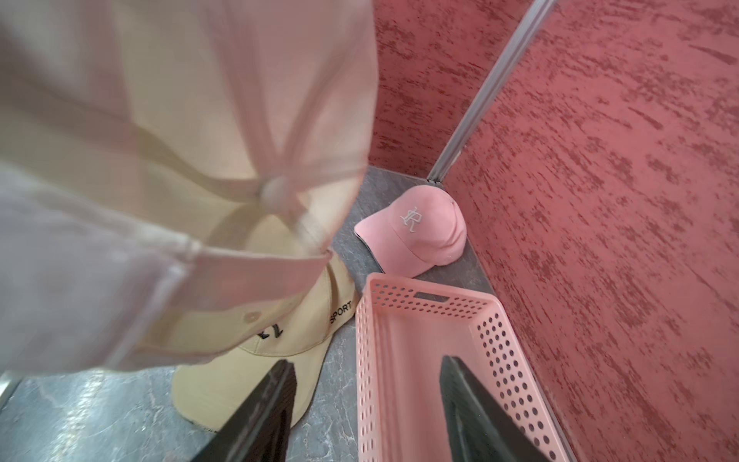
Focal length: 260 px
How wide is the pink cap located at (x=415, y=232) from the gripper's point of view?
6.4 in
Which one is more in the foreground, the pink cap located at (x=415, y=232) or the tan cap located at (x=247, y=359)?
The tan cap
